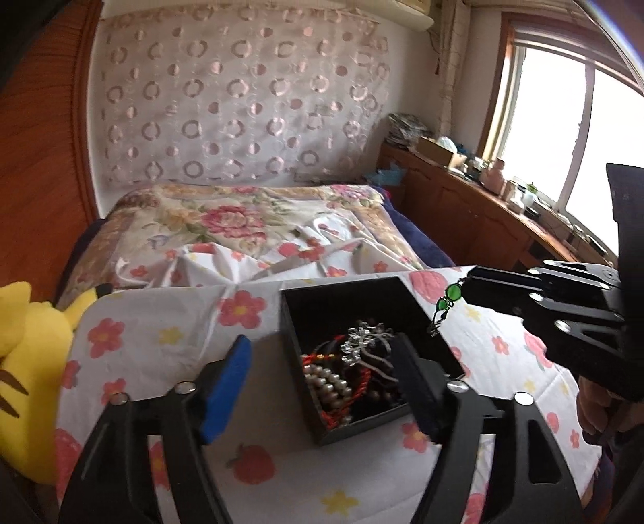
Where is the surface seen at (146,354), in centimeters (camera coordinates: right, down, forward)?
(-17.7, 8.1, 19.5)

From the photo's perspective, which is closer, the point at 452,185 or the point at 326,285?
the point at 326,285

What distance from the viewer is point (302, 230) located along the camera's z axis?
935 mm

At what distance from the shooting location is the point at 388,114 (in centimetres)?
180.4

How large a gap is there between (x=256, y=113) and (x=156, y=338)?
6.022 ft

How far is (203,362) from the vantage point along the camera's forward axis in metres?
0.206

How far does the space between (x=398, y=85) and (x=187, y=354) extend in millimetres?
2381

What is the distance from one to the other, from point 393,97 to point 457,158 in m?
0.845

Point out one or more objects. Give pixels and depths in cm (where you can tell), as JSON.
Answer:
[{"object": "green-stone necklace", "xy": [447, 300]}, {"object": "yellow plush toy", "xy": [28, 355]}, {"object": "red cord bracelet", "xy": [363, 385]}, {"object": "pearl strand", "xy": [322, 387]}, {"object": "black jewelry box", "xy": [306, 294], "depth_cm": 22.5}, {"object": "white flowered sheet", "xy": [161, 331], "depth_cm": 22.0}]

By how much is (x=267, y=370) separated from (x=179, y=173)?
1934 millimetres

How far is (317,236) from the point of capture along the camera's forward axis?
36.16 inches

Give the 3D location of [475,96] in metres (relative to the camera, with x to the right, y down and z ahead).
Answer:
(1.256, -1.445, 1.331)

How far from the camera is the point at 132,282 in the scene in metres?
0.499

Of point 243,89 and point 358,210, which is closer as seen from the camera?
point 358,210

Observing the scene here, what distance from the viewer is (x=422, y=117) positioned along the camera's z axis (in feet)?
6.031

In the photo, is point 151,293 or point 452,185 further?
point 452,185

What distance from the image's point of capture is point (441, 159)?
4.860 feet

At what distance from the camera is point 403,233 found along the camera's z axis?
1.094 meters
